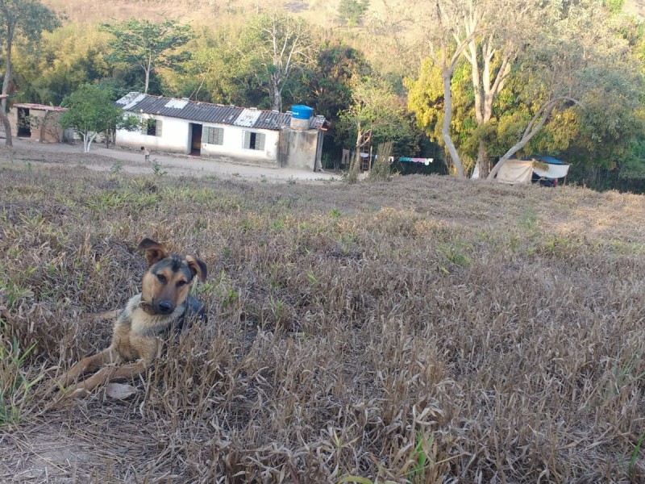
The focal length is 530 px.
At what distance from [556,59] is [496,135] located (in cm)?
473

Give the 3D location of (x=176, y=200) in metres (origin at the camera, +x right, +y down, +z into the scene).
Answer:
(-2.23, -0.63, 8.14)

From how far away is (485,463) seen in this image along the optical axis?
8.16 ft

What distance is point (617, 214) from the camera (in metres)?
13.5

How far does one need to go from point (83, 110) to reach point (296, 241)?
21305 millimetres

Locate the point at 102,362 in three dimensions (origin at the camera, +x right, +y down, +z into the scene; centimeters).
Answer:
(-124, 68, 300)

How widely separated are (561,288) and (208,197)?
5.88 metres

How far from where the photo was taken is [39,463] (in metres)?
2.20

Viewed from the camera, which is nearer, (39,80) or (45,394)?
(45,394)

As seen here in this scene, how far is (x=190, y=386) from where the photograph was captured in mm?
2830

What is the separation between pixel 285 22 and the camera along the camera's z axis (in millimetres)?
35219

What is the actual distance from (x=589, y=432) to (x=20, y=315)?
320cm

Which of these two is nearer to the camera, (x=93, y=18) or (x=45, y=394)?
(x=45, y=394)

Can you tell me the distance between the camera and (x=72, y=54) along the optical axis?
36312 millimetres

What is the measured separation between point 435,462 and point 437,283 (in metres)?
2.84

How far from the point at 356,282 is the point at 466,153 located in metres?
23.9

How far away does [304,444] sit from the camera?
7.78 feet

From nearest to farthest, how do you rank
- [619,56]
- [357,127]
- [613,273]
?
1. [613,273]
2. [619,56]
3. [357,127]

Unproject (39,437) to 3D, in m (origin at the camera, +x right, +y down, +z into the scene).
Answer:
(-1.25, 0.86, 2.34)

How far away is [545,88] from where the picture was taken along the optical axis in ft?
71.3

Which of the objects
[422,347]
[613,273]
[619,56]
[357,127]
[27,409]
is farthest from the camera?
[357,127]

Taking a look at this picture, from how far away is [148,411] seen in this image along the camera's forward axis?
2.65 m

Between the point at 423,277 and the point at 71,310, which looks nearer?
the point at 71,310
